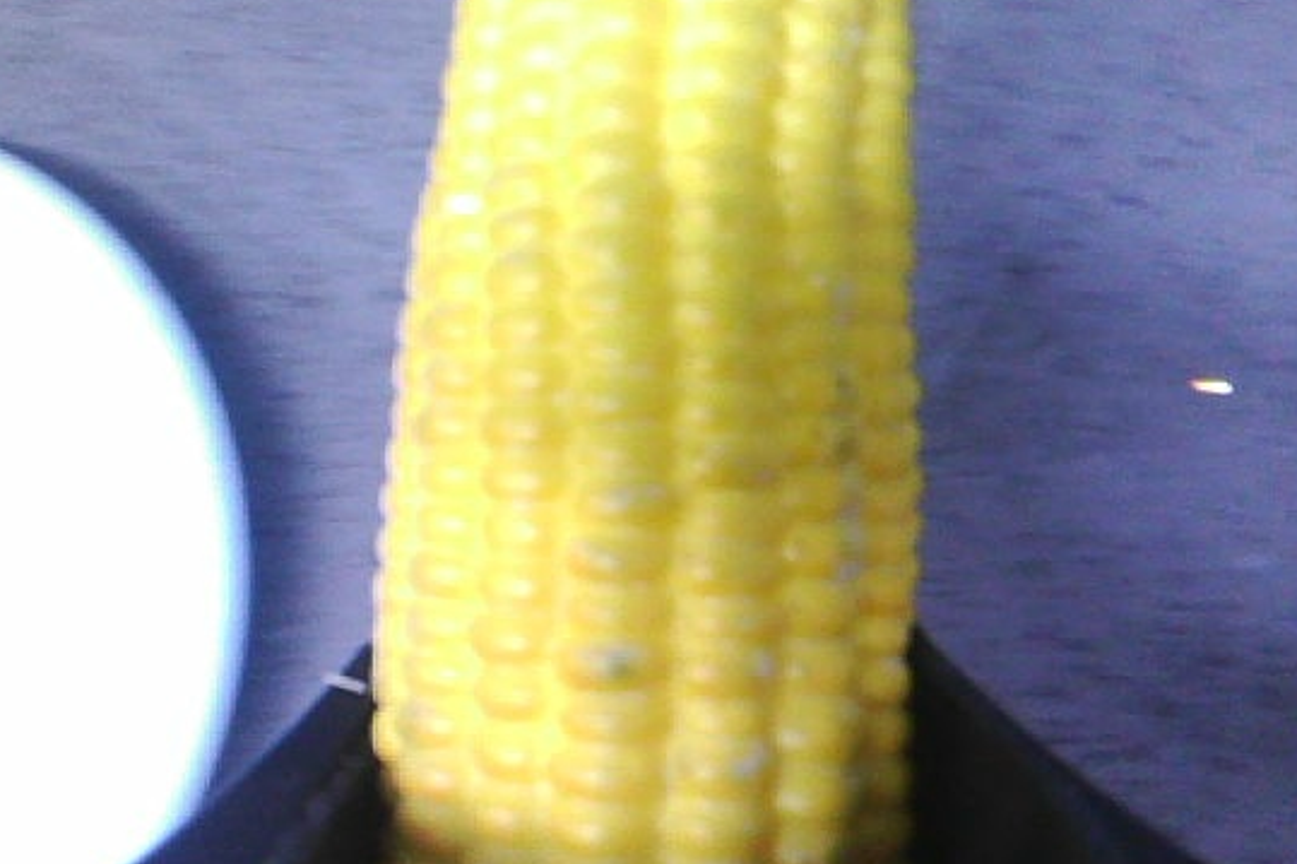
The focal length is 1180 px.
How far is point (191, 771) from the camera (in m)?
0.206
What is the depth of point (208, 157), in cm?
24.5
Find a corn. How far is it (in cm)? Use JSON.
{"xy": [646, 581], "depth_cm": 8.2}
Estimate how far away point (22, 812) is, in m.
0.218
